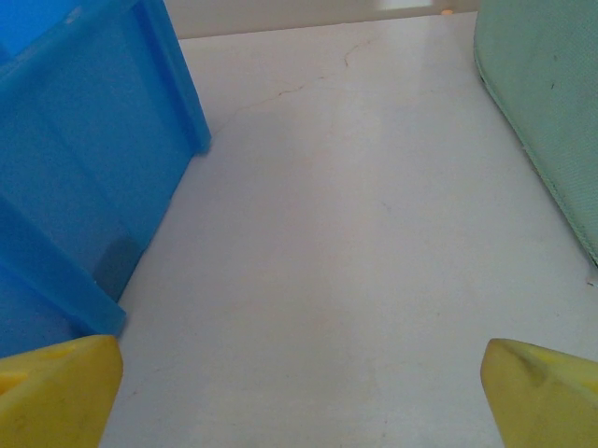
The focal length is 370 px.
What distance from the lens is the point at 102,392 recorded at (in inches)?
3.41

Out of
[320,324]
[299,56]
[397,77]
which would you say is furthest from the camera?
[299,56]

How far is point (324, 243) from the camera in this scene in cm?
19.7

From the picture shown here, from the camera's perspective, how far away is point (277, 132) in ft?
0.867

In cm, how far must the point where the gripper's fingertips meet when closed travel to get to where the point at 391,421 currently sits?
7.2

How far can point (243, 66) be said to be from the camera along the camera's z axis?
333 millimetres

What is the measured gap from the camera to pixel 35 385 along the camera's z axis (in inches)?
2.60

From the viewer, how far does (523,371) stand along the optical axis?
0.078 m

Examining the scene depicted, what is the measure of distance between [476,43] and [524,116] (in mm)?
90

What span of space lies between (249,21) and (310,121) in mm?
218

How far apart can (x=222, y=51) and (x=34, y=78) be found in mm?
263

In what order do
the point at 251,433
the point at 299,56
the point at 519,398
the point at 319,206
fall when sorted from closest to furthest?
1. the point at 519,398
2. the point at 251,433
3. the point at 319,206
4. the point at 299,56

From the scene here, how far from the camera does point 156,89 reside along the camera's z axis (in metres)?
0.204

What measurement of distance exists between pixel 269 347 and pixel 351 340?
0.121 ft

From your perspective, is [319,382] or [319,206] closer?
[319,382]

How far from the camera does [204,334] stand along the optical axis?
0.568 feet

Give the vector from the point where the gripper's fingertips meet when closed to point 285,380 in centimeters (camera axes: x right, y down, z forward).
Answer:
(-0.6, 3.3, 6.1)

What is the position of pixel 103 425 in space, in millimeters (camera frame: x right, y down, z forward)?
(-47, 49, 88)

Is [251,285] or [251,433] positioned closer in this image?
[251,433]

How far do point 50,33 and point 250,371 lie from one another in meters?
0.155

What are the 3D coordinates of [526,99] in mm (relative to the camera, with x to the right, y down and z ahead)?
(134, -73, 213)

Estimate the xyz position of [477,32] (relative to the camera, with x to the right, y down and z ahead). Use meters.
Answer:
(0.132, -0.141, 0.266)

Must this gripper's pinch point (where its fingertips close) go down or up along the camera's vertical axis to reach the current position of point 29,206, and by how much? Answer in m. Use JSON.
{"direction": "up", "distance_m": 0.040}

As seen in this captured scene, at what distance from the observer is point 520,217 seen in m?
0.191

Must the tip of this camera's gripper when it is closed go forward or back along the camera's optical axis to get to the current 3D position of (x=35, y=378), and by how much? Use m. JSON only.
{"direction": "back", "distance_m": 0.026}

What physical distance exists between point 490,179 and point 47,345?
0.232 meters

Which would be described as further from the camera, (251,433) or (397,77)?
(397,77)
